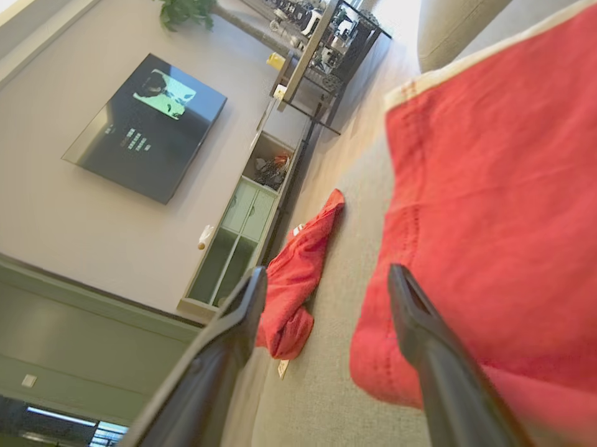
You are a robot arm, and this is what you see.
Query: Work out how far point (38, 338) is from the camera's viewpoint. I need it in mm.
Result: The depth is 2266 millimeters.
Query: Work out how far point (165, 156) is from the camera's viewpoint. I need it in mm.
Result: The depth is 2513 millimeters.
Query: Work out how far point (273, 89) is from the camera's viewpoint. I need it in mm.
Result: The depth is 3047 millimeters.
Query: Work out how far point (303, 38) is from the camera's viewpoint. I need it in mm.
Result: The depth is 2717 millimeters.
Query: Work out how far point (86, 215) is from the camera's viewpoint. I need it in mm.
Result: The depth is 2232 millimeters.
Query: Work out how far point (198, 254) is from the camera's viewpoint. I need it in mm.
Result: The depth is 2411 millimeters.
